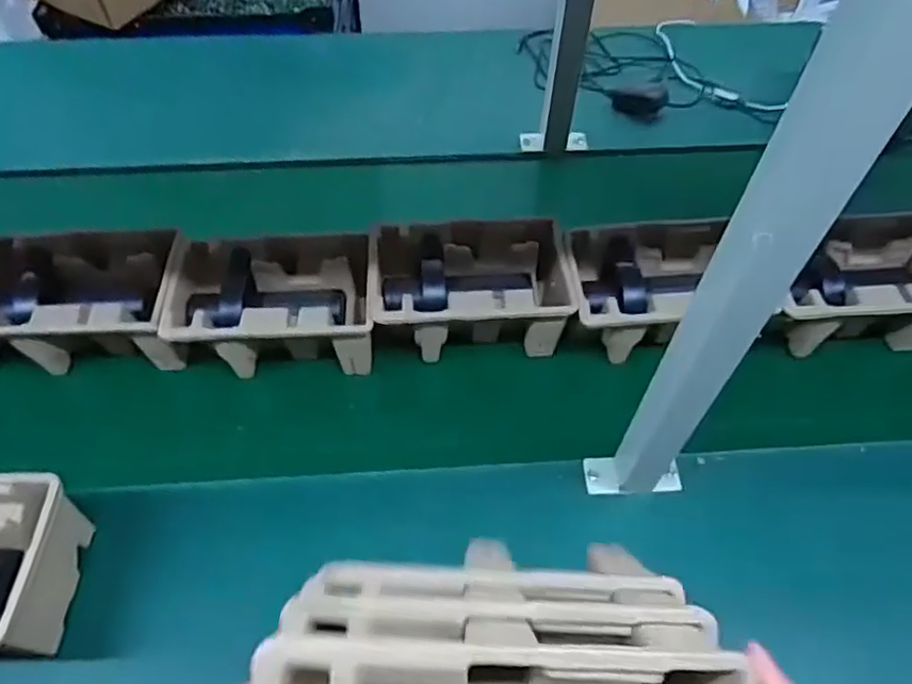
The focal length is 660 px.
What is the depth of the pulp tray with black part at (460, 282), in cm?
77.3
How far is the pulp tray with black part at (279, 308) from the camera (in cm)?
75.7
